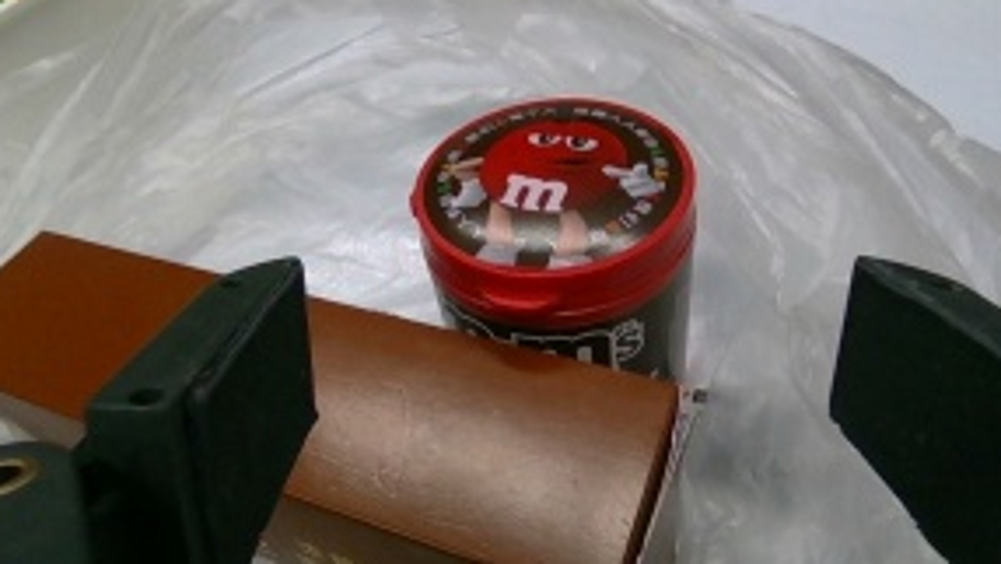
camera range to the brown box at <341, 450>:
15 centimetres
red-lidded candy tub visible:
1
